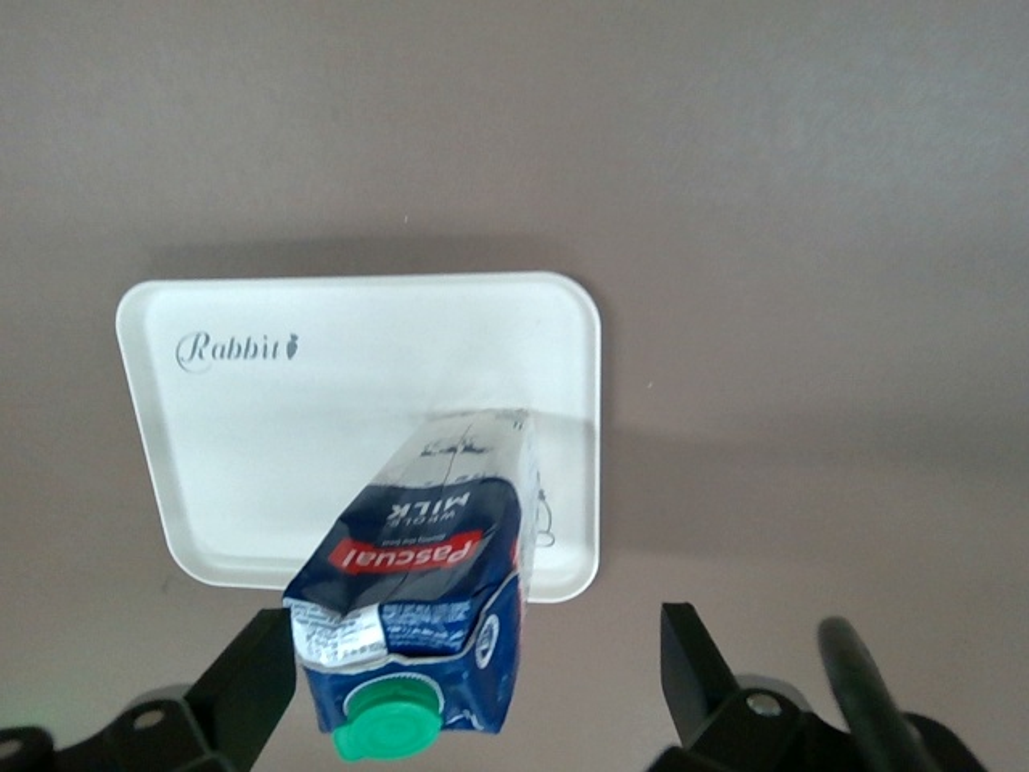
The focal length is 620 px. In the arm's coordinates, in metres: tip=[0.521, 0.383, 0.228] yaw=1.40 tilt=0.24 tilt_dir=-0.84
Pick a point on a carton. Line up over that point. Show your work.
Carton: at (422, 603)
Where the gripper would land: (552, 377)
Offset right in the picture ≈ -0.023 m
Offset up in the picture ≈ -0.017 m
Picture right, in the arm's axes = (cos(yaw), sin(yaw)) = (cos(1.40), sin(1.40)) = (0.170, 0.985)
Picture up, in the arm's axes = (-sin(yaw), cos(yaw)) = (-0.985, 0.170)
Move = offset right × picture right + offset up × picture up = -0.023 × (0.170, 0.985) + (-0.017) × (-0.985, 0.170) = (0.013, -0.026) m
Target = tip + move = (0.521, 0.383) + (0.013, -0.026) = (0.534, 0.357) m
Length of the move = √(0.013² + (-0.026)²) = 0.029 m
Lined up already (within 0.02 m)? 0.029 ≥ 0.02, so no
